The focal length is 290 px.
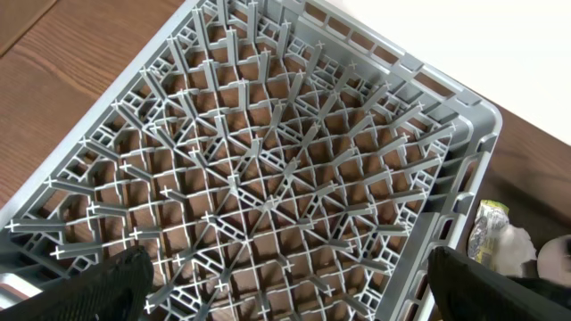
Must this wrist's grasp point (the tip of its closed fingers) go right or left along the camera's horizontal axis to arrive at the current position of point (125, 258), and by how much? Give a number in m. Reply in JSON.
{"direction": "left", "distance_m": 0.046}

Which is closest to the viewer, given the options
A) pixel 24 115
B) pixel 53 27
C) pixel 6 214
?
pixel 6 214

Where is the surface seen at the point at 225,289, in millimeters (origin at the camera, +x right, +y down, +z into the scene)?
(-84, 172, 388)

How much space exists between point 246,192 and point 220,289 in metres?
0.13

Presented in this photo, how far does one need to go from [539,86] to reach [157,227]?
2.040ft

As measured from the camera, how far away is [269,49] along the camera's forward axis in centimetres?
48.0

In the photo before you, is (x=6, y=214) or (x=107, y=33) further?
(x=107, y=33)

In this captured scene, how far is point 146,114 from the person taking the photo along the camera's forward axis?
422 millimetres

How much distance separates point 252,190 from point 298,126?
0.12 meters

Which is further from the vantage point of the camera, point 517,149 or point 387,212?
point 517,149

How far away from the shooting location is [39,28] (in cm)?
43.6

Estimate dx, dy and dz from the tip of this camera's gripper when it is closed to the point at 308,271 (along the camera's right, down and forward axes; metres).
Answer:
(0.030, 0.121, 0.311)

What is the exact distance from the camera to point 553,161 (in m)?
0.51

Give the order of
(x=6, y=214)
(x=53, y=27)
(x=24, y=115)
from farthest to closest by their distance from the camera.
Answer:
1. (x=53, y=27)
2. (x=24, y=115)
3. (x=6, y=214)

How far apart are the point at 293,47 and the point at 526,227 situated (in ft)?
1.60

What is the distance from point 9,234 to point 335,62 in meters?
0.51

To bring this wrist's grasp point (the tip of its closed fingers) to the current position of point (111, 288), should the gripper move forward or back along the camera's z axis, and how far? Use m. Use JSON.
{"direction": "back", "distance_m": 0.018}

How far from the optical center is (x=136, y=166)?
40.8cm

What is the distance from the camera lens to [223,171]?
0.42 m

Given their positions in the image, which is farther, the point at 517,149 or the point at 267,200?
the point at 517,149

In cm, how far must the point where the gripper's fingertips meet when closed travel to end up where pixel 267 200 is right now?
32.4

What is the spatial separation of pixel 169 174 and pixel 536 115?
0.63 m

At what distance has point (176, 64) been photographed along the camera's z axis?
44.1 centimetres

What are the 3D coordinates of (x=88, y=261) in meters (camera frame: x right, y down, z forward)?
(-0.254, 0.129, 0.367)

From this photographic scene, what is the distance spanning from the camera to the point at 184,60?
17.07 inches

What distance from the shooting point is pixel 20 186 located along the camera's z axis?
0.38 meters

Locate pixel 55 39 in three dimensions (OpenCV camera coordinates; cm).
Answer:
(-35.2, -18.4, 43.5)
